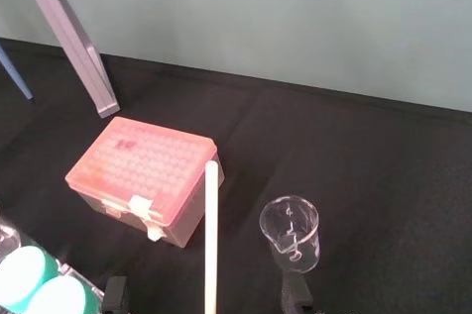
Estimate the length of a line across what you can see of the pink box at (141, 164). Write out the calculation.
Physical size ≈ 9.1 cm
Opposite edges: (127, 223), (152, 125)
Apparent size = √((152 − 127)² + (223 − 125)²) = 101 px
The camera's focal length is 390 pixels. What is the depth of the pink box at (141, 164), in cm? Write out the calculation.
Distance = focal length × physical size ÷ apparent size = 390 × 9.1 ÷ 101 = 35.1 cm
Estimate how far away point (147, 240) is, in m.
0.35
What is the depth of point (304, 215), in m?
0.28
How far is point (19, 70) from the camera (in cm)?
63.7
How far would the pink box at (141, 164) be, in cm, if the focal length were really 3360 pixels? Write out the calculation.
Distance = focal length × physical size ÷ apparent size = 3360 × 9.1 ÷ 101 = 302.7 cm
